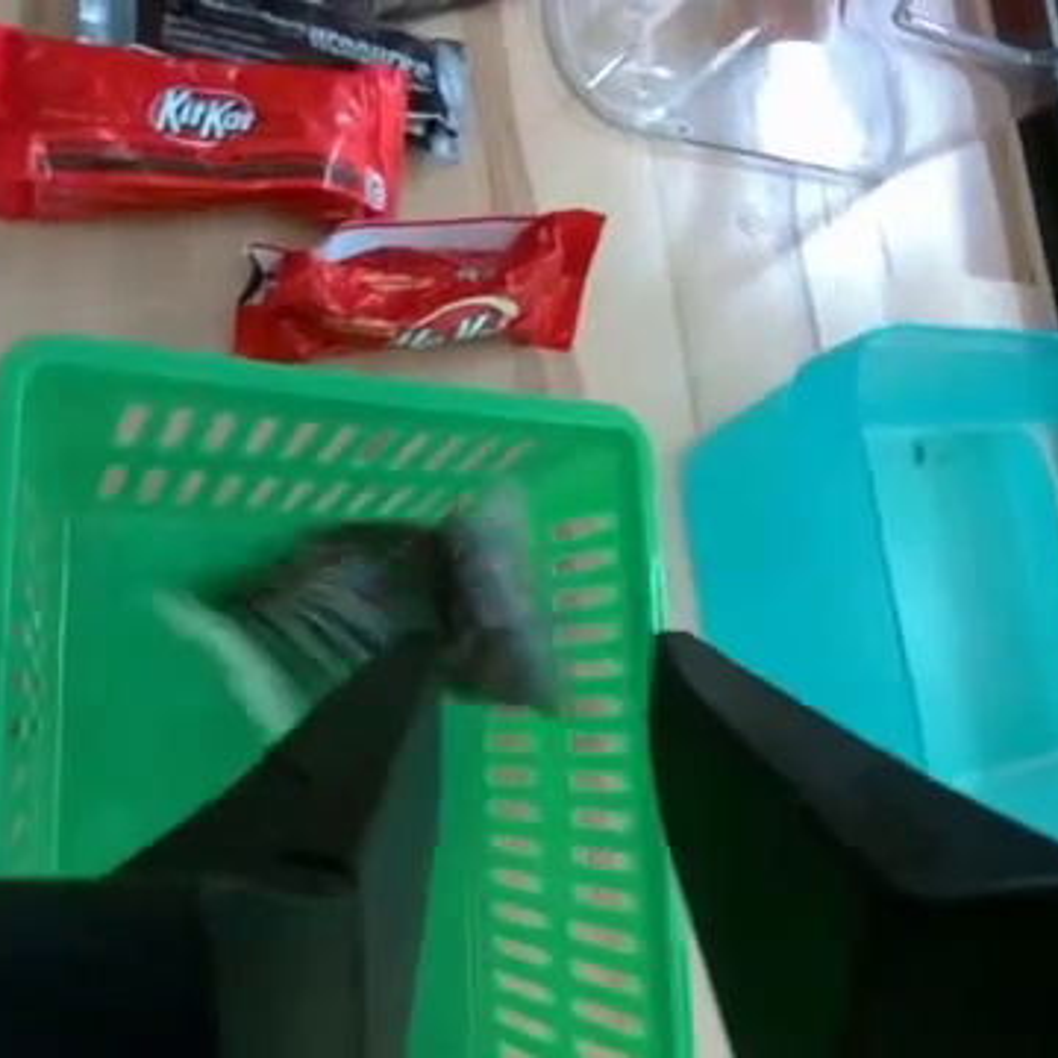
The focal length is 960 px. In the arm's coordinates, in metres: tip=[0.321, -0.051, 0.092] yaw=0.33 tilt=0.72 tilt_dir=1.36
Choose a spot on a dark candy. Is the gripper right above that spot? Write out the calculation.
Dark candy: at (380, 601)
Going straight down, the gripper lands at: (327, 717)
Offset right in the image ~ 0.006 m
Offset up in the image ~ 0.022 m
Image right, in the arm's axes = (cos(yaw), sin(yaw)) = (cos(0.33), sin(0.33)) = (0.946, 0.324)
Image up, in the arm's axes = (-sin(yaw), cos(yaw)) = (-0.324, 0.946)
Move = offset right * image right + offset up * image up = 0.006 * (0.946, 0.324) + 0.022 * (-0.324, 0.946) = (-0.001, 0.023) m
New position = tip + move = (0.321, -0.051) + (-0.001, 0.023) = (0.320, -0.028) m
Length of the move = sqrt((-0.001)**2 + 0.023**2) = 0.023 m
Lined up (within 0.02 m)? 0.023 >= 0.02, so no
